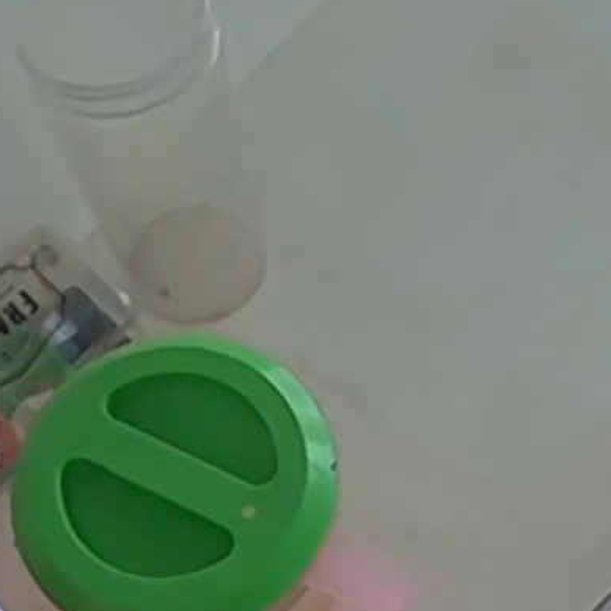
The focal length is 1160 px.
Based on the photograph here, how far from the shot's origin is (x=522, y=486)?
639 millimetres

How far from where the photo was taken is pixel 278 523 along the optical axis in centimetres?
47.6

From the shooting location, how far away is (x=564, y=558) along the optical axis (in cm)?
61.3

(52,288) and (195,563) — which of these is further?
(52,288)

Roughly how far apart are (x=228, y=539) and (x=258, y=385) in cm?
7.1

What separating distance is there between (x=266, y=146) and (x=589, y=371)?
0.783 feet

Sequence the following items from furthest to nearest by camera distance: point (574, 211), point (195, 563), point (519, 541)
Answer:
point (574, 211) → point (519, 541) → point (195, 563)

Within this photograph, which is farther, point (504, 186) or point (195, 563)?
point (504, 186)

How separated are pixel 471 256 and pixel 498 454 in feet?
0.399

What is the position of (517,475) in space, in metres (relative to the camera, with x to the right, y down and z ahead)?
(0.119, 0.095, 0.642)

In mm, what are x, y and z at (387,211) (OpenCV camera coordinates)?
(49, -56, 708)

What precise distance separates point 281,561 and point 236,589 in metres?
0.022

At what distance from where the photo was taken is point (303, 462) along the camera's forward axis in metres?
0.489

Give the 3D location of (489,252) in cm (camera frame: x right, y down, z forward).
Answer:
(10.9, -3.1, 69.2)

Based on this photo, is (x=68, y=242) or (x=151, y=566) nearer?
(x=151, y=566)

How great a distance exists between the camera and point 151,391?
1.668 ft

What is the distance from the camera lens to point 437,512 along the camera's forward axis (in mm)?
633

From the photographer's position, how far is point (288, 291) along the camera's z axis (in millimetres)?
682

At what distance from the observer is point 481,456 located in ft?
2.119

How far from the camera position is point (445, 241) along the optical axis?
697mm

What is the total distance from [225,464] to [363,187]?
0.274m

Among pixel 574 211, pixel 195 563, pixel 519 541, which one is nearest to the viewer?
pixel 195 563

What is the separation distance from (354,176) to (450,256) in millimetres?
78
